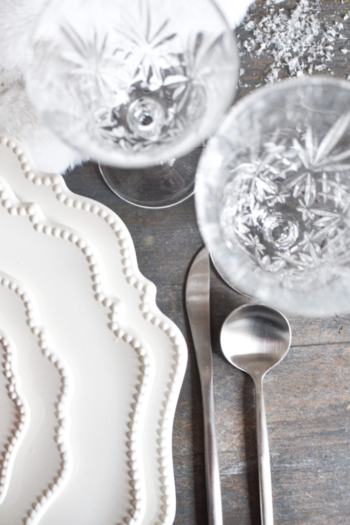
**What width must the gripper clear to close on the spoon bowl at pixel column 255, row 338?**
43mm

**From where this photo was taken, how far away is the spoon bowl at pixel column 255, row 338?**
413mm

